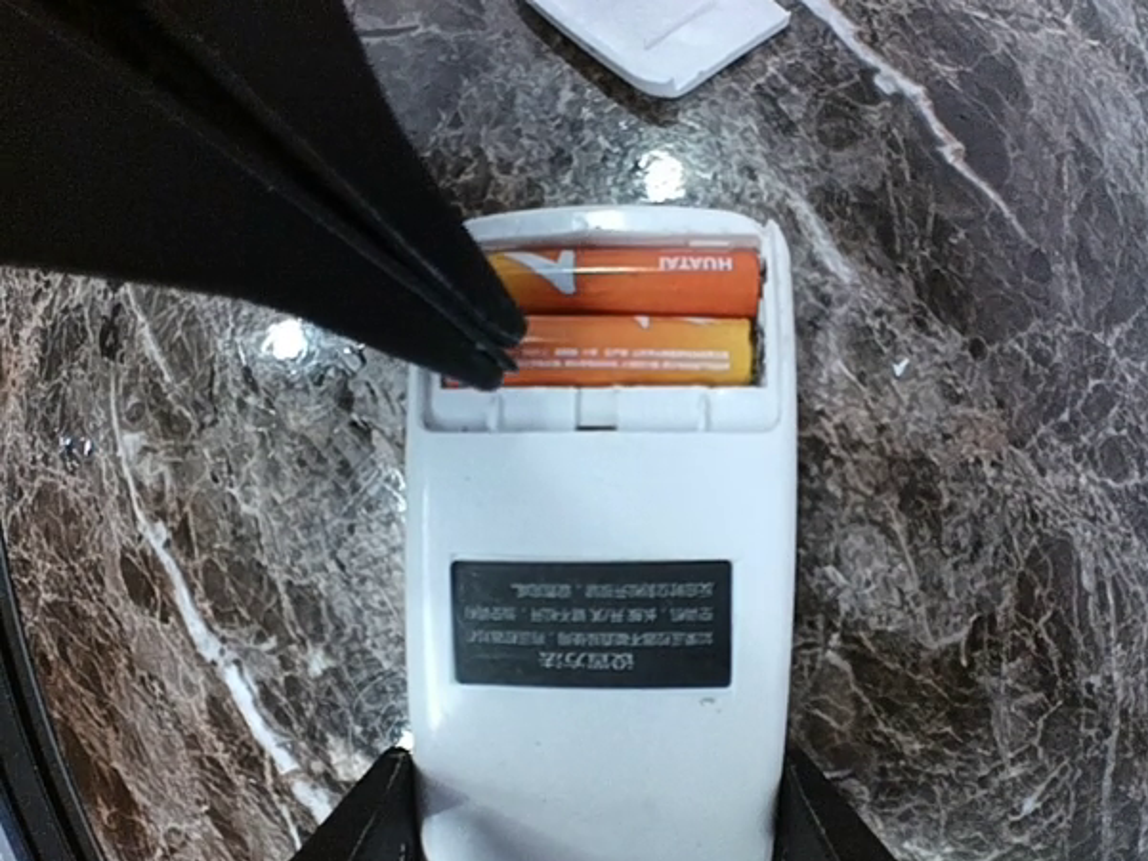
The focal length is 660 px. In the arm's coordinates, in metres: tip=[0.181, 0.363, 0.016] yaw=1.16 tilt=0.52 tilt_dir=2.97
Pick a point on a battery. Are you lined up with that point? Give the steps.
Battery: pixel (549, 281)
Where the gripper would land: (595, 791)
Error right in the picture ≈ -0.005 m
Error up in the picture ≈ 0.076 m
Picture right, in the arm's axes = (cos(yaw), sin(yaw)) = (cos(1.16), sin(1.16)) = (0.399, 0.917)
Picture up, in the arm's axes = (-sin(yaw), cos(yaw)) = (-0.917, 0.399)
Move = error right × picture right + error up × picture up = -0.005 × (0.399, 0.917) + 0.076 × (-0.917, 0.399) = (-0.072, 0.026) m
New position = tip + move = (0.181, 0.363) + (-0.072, 0.026) = (0.109, 0.389) m
Distance to move = √((-0.072)² + 0.026²) = 0.077 m
Lined up (within 0.02 m)? 0.077 ≥ 0.02, so no
